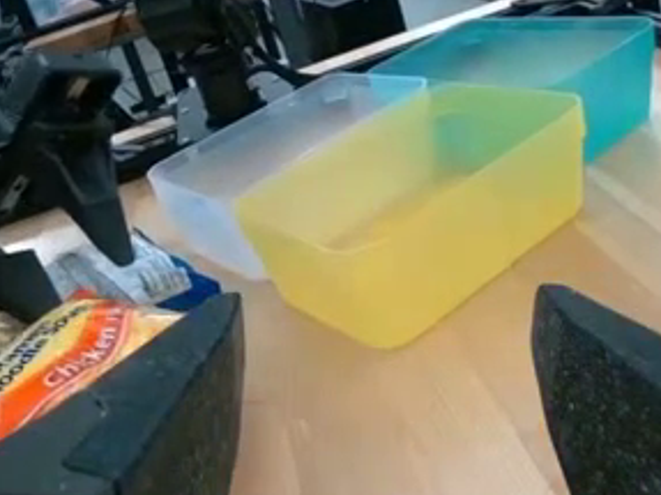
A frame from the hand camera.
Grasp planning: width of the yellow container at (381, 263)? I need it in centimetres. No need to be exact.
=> About 20 centimetres, judging by the image.
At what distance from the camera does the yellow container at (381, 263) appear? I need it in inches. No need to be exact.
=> Close to 14 inches.
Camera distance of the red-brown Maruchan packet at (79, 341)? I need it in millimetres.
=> The red-brown Maruchan packet at (79, 341) sits about 346 millimetres away.
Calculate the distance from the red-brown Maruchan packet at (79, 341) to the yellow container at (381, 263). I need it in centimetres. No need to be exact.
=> Best guess: 15 centimetres.
